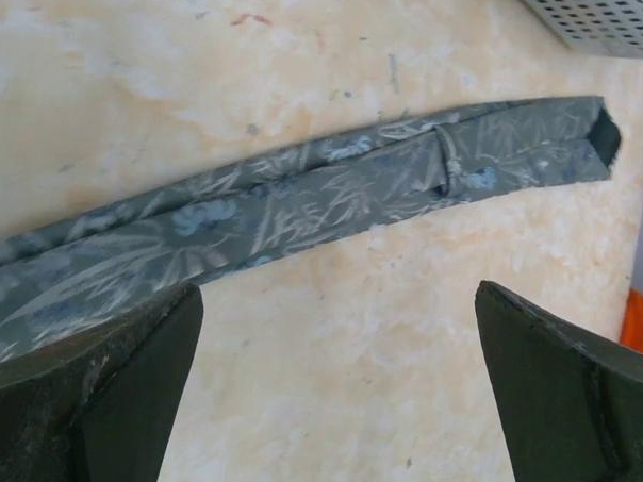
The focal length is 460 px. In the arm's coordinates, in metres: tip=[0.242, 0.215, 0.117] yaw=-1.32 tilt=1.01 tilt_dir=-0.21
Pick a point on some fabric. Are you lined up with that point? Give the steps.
Fabric: pixel (3, 300)
Where the gripper would land if lowered straight down: (232, 270)
Error right in the image ≈ -0.091 m
Error up in the image ≈ -0.007 m
Image right, in the arm's axes = (cos(yaw), sin(yaw)) = (cos(-1.32), sin(-1.32)) = (0.248, -0.969)
Image up, in the arm's axes = (-sin(yaw), cos(yaw)) = (0.969, 0.248)
Move = error right * image right + error up * image up = -0.091 * (0.248, -0.969) + (-0.007) * (0.969, 0.248) = (-0.029, 0.086) m
New position = tip + move = (0.242, 0.215) + (-0.029, 0.086) = (0.213, 0.301) m
Distance to move = sqrt((-0.029)^2 + 0.086^2) = 0.091 m
Lined up (within 0.02 m)? 0.091 >= 0.02, so no
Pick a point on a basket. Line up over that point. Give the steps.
Basket: pixel (627, 14)
Where the gripper would land if lowered straight down: (232, 270)
Error right in the image ≈ 0.240 m
Error up in the image ≈ 0.163 m
Image right, in the arm's axes = (cos(yaw), sin(yaw)) = (cos(-1.32), sin(-1.32)) = (0.248, -0.969)
Image up, in the arm's axes = (-sin(yaw), cos(yaw)) = (0.969, 0.248)
Move = error right * image right + error up * image up = 0.240 * (0.248, -0.969) + 0.163 * (0.969, 0.248) = (0.217, -0.192) m
New position = tip + move = (0.242, 0.215) + (0.217, -0.192) = (0.459, 0.023) m
Distance to move = sqrt(0.217^2 + (-0.192)^2) = 0.290 m
Lined up before moving (within 0.02 m)? 0.290 >= 0.02, so no
